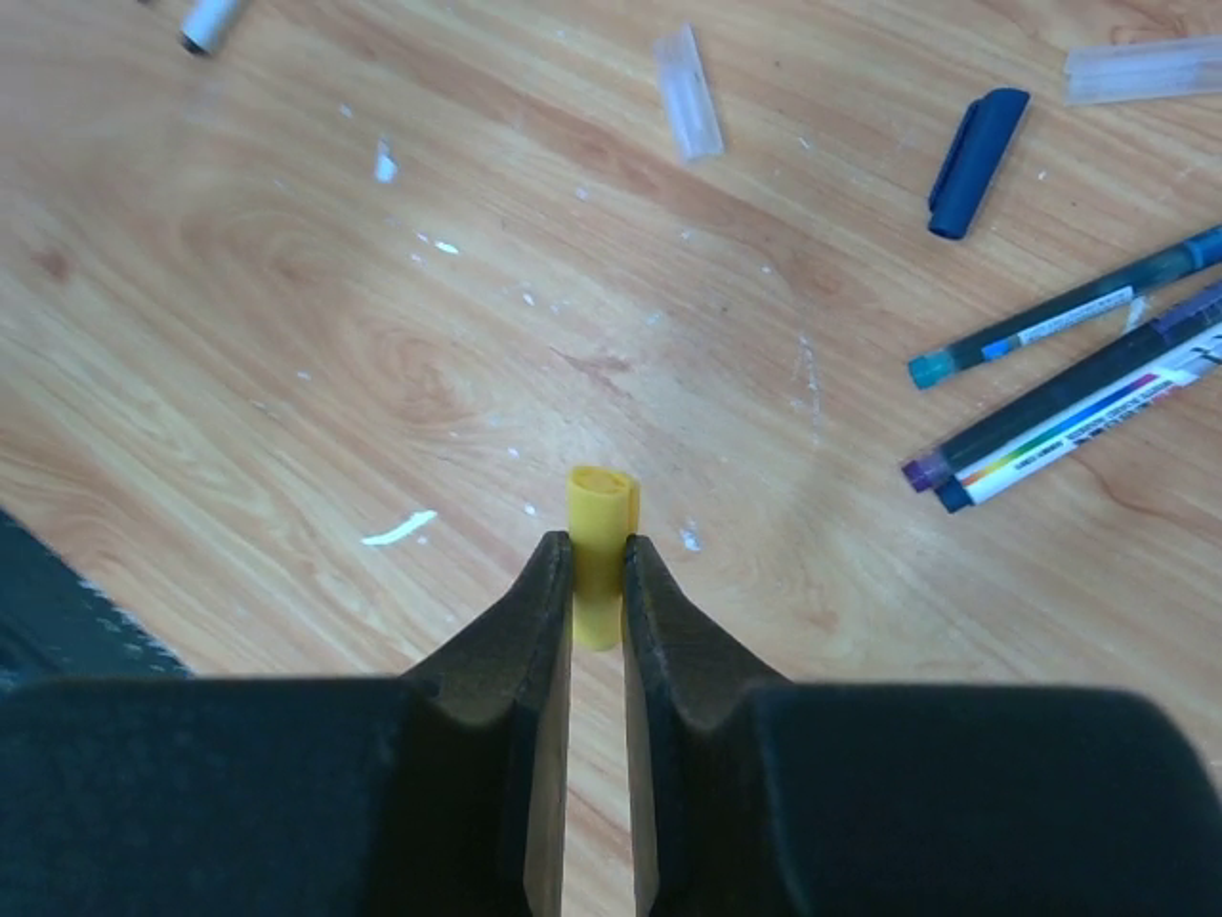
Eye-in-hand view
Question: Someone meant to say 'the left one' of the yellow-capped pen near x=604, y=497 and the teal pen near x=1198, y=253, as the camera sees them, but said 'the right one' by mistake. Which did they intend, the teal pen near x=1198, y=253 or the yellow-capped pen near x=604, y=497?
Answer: the yellow-capped pen

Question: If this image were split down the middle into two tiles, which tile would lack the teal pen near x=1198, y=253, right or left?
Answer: left

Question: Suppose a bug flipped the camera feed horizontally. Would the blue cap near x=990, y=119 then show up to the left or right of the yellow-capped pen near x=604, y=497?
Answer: left

